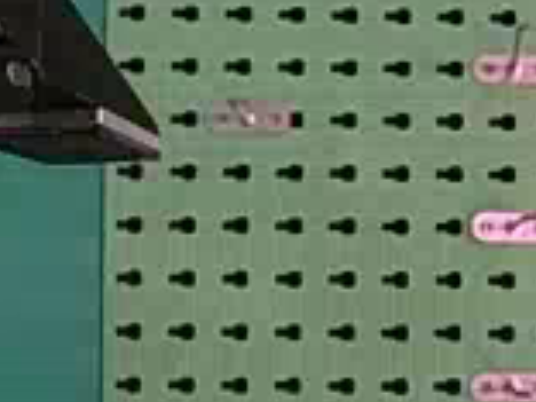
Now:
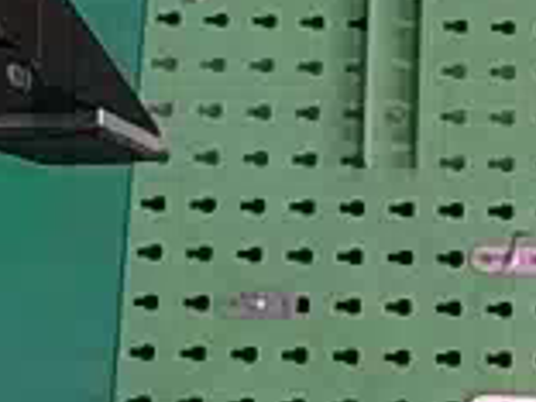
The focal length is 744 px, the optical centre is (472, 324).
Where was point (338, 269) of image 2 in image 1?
[332, 81]
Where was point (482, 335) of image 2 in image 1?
[484, 149]
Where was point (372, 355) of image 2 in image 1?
[370, 170]
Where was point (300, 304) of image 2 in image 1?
[293, 118]
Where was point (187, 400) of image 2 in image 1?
[179, 220]
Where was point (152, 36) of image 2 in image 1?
out of view
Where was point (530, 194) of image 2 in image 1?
out of view
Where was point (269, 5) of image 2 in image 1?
out of view
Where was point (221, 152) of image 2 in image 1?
out of view
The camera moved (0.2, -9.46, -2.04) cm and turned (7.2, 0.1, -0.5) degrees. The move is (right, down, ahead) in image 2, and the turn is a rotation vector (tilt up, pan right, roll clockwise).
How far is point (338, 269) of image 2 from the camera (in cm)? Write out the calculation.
In image 1: (332, 81)
Lens distortion: small
Without the rotation = (332, 81) rotated by (-7.2, -0.1, 0.5) degrees = (337, 180)
Parallax in y = 180 - 269 = -89 px
Pixels from centre = 180 - 324 = -144 px
Depth = (focal length * move down - pixels from centre * move ahead) / parallax = (744 * (-9.46) - (-144) * (-2.04)) / (-89) = (-7038.24 - 293.76) / (-89) = -7332 / (-89) = 82.4 cm
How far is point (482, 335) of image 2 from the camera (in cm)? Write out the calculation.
In image 1: (484, 149)
Lens distortion: small
Without the rotation = (484, 149) rotated by (-7.2, -0.1, 0.5) degrees = (484, 245)
Parallax in y = 245 - 335 = -90 px
Pixels from centre = 245 - 324 = -79 px
Depth = (focal length * move down - pixels from centre * move ahead) / parallax = (744 * (-9.46) - (-79) * (-2.04)) / (-90) = (-7038.24 - 161.16) / (-90) = -7199.4 / (-90) = 80.0 cm
